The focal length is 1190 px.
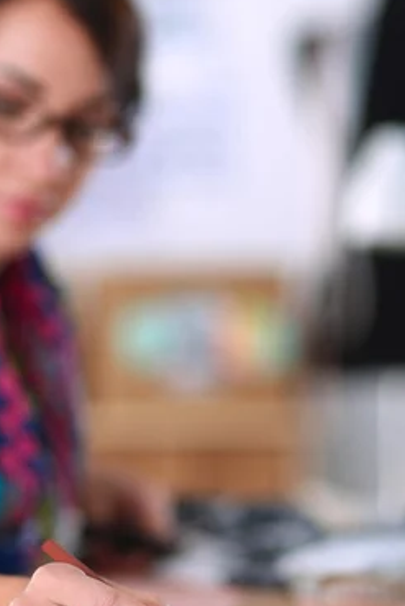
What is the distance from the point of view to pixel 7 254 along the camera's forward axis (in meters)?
1.31

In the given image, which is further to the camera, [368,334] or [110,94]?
[368,334]

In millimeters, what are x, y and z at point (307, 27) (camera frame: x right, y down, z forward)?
(339, -891, 3854)

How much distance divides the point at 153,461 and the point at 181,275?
2.02 feet

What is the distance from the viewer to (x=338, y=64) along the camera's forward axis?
3.59m

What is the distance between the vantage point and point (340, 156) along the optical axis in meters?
3.58

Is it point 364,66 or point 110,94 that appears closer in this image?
point 110,94

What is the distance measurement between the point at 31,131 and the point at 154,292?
2.51 m

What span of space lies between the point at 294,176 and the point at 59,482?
8.76ft

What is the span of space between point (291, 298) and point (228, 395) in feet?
1.37

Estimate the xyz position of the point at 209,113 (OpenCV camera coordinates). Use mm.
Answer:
(22, -632, 3990)

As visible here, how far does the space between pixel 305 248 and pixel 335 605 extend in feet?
9.62

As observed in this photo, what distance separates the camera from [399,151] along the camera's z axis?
104 inches

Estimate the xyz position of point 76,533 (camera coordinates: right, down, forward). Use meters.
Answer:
(-0.14, 0.26, 1.36)

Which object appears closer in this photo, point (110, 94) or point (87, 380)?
point (110, 94)

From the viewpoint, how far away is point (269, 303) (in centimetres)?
363

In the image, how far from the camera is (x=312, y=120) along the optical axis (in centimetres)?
376

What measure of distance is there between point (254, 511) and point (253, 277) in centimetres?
214

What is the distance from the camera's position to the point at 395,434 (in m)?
3.55

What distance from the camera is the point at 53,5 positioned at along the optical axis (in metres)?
1.19

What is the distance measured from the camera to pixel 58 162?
1212 mm
